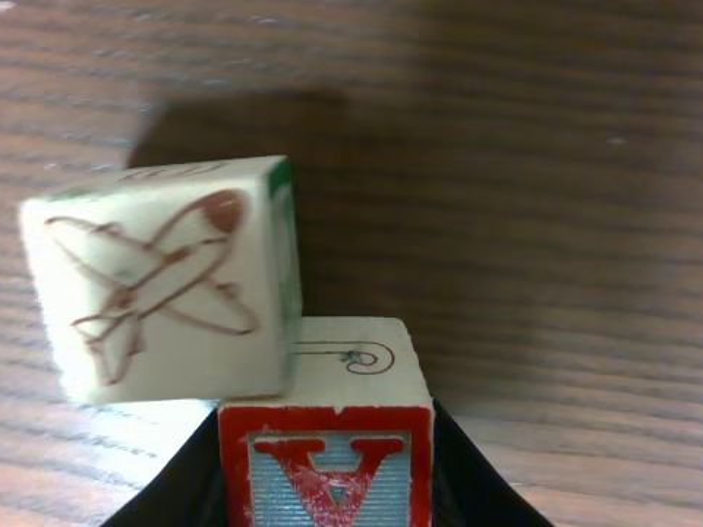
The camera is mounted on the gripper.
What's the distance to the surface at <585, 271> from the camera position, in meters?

0.092 meters

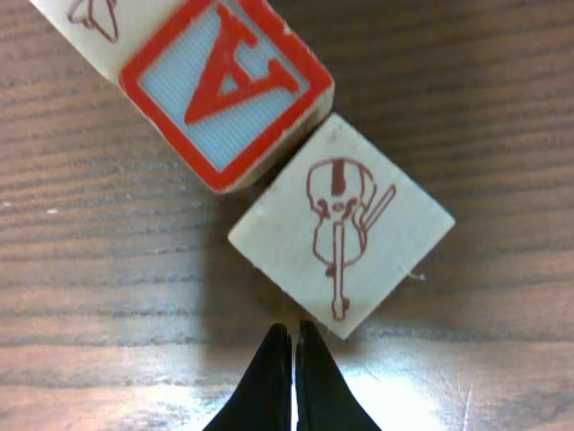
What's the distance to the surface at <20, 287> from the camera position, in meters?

0.110 meters

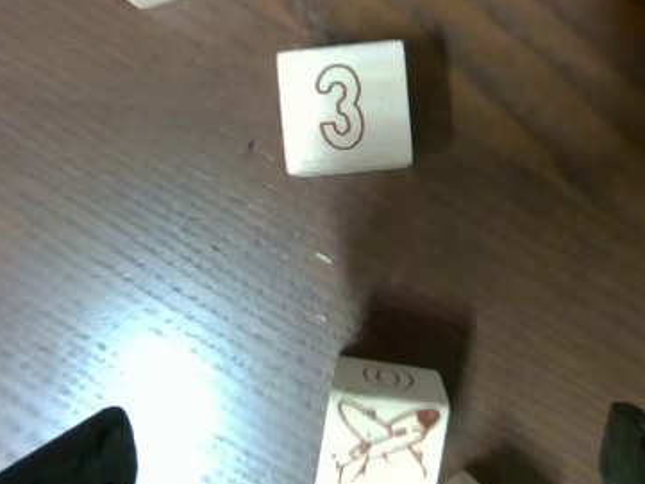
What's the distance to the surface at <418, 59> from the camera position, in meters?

0.164 meters

